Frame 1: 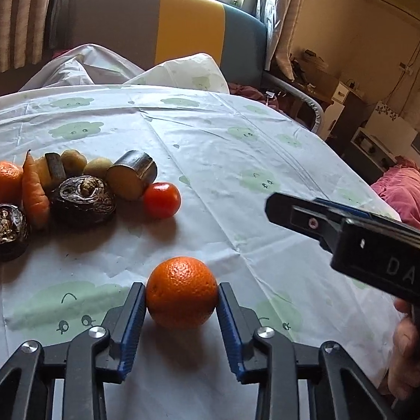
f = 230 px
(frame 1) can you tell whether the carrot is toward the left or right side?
left
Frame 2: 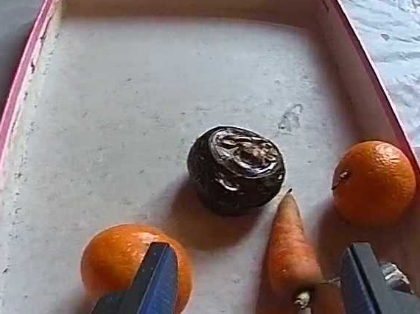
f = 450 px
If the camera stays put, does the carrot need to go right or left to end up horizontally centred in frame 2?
left
